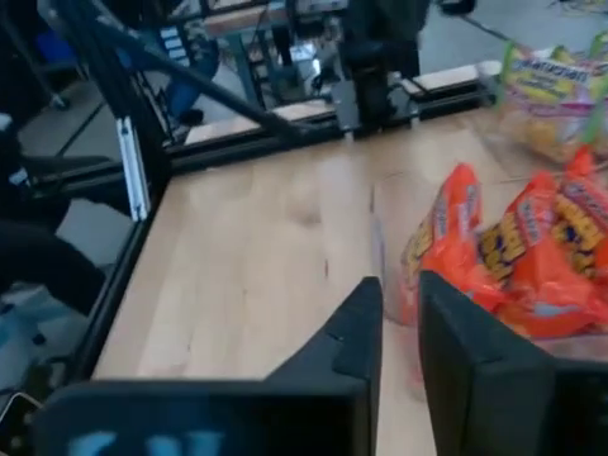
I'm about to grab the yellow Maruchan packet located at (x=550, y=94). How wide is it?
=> That'd be about 11.0 cm.
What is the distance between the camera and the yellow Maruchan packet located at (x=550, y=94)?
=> Roughly 45.9 cm from the viewpoint.
